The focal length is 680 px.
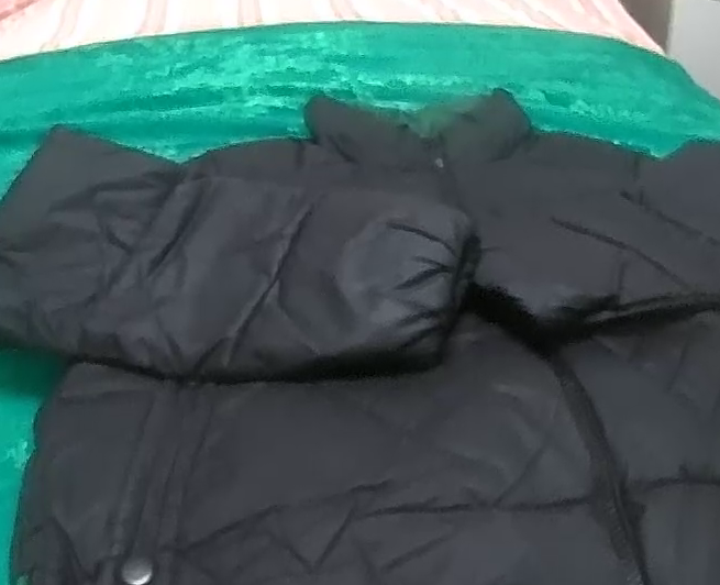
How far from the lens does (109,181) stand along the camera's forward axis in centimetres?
41.8

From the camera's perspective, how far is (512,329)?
0.35m

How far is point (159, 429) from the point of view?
298mm

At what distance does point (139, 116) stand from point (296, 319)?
1.648 feet

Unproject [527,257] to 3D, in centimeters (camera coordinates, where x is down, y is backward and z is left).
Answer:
(-2.2, -36.9, -9.2)

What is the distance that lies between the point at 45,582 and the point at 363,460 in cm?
14.0

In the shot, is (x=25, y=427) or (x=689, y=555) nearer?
(x=689, y=555)

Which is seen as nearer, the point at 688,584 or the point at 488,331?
the point at 688,584

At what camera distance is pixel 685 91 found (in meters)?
0.94

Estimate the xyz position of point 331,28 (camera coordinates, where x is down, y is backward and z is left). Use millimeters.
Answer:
(-453, -1097, 34)

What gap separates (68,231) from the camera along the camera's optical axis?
15.50 inches

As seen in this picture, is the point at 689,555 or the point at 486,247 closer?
the point at 689,555

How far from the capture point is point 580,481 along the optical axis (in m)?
0.26

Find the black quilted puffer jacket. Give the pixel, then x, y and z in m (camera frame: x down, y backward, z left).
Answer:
(436,517), at (0.083, -0.244, -0.030)

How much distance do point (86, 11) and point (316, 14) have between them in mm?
504

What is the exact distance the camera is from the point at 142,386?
32.5 centimetres

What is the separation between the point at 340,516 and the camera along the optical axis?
247mm

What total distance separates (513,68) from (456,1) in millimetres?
585
